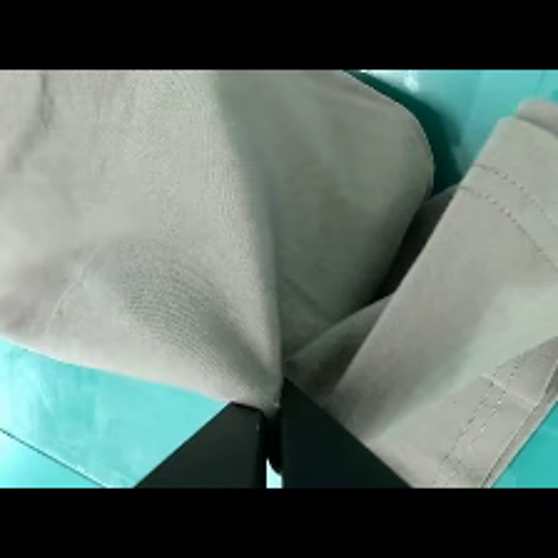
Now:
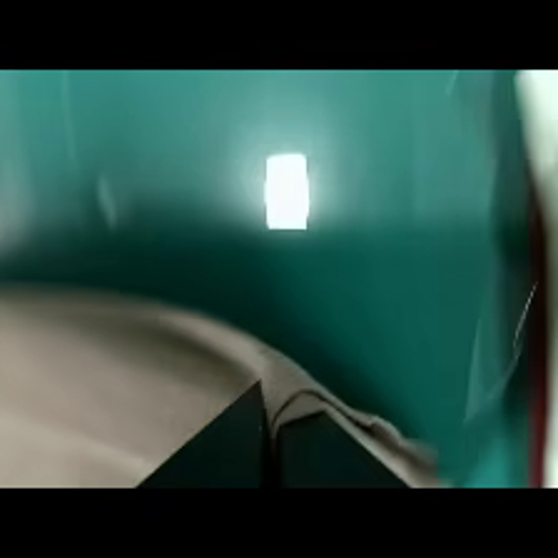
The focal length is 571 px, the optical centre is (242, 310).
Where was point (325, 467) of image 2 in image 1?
on the gripper
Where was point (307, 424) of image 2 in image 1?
on the gripper
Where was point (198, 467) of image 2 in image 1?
on the gripper
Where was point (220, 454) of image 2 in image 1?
on the gripper
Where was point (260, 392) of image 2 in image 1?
on the gripper
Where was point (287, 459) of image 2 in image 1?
on the gripper
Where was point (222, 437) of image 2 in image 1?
on the gripper
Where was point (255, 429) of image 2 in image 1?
on the gripper
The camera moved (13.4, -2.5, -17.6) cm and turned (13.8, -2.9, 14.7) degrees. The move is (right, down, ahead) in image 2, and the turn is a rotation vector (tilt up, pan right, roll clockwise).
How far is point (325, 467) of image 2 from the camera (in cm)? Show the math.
Match in image 1: it moves with the camera, so can't triangulate
Depth: about 11.0 cm
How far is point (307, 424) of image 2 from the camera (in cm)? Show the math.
Match in image 1: it moves with the camera, so can't triangulate
Depth: about 13.1 cm
